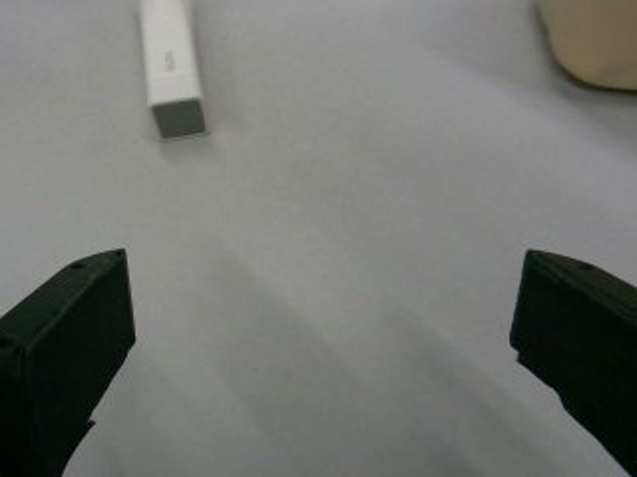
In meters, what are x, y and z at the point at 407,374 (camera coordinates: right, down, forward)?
(0.024, 0.038, 0.123)

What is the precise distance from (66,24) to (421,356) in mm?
213

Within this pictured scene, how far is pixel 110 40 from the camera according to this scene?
0.190 metres

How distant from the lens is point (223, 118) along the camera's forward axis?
169 mm

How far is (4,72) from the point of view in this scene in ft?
0.580

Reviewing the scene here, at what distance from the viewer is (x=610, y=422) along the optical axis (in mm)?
74

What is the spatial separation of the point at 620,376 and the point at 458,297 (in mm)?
65

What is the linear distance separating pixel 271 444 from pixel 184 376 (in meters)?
0.030

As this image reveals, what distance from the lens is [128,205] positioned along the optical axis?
5.75 inches

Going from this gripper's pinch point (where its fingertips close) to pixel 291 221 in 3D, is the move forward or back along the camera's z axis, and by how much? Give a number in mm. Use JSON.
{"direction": "forward", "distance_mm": 34}

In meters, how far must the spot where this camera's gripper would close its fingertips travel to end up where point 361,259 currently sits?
0.031

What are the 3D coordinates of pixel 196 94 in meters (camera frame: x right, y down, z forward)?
(-0.043, -0.050, 0.148)

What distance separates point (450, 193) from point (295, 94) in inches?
2.91

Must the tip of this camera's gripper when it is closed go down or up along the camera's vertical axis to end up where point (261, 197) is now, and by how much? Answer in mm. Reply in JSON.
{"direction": "up", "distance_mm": 21}

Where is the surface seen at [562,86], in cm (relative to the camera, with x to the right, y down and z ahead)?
(10.0, -6.3, 18.7)

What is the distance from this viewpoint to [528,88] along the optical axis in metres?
0.185

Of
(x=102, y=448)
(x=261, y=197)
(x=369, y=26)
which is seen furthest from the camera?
(x=369, y=26)

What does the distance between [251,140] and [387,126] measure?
0.053m

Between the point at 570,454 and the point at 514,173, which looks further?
the point at 514,173

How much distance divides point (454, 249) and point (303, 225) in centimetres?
5.0

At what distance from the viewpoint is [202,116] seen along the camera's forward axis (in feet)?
0.509

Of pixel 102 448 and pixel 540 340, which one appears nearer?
pixel 540 340

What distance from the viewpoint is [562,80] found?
18.9cm

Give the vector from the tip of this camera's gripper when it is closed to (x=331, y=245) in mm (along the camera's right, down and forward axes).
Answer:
(5, -4, 30)

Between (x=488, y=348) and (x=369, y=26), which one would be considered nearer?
(x=488, y=348)

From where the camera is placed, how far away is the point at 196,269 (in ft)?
0.445

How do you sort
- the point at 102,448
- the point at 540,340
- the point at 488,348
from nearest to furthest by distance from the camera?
the point at 540,340
the point at 102,448
the point at 488,348
